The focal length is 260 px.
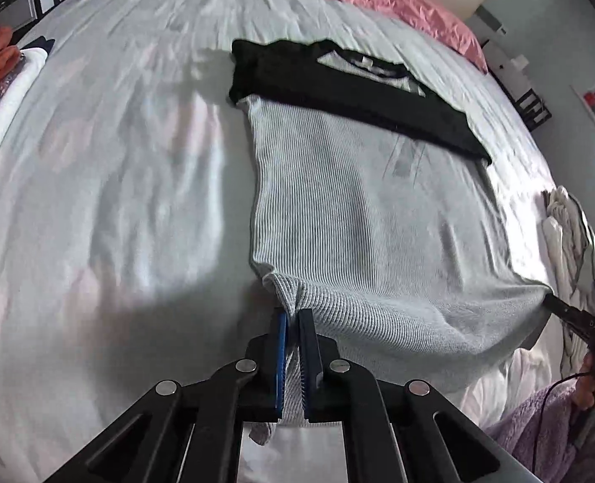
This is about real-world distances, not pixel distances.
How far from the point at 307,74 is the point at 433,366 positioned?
1.104 ft

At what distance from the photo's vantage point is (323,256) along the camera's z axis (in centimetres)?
20.1

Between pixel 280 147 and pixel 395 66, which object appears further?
pixel 395 66

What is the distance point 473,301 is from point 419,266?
87 mm

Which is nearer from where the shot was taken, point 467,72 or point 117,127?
point 117,127

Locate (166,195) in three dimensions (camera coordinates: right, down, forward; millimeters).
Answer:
(-102, -37, 182)

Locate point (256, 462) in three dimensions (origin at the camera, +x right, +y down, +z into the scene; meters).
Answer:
(-0.029, 0.165, 0.138)

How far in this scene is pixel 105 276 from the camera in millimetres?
148

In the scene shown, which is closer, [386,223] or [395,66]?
[386,223]

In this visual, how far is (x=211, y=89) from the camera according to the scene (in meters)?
0.234

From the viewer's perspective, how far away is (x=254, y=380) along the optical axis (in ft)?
0.231

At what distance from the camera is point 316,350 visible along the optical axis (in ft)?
0.284

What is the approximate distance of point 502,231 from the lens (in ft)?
0.983

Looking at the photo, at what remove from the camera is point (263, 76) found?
9.16 inches

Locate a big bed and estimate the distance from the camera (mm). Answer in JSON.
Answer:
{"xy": [102, 195], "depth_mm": 165}

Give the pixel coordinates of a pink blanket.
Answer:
[396,2]

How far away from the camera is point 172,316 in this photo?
15.6 centimetres

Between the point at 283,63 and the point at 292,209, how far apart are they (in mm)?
200

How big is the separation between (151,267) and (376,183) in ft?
0.700
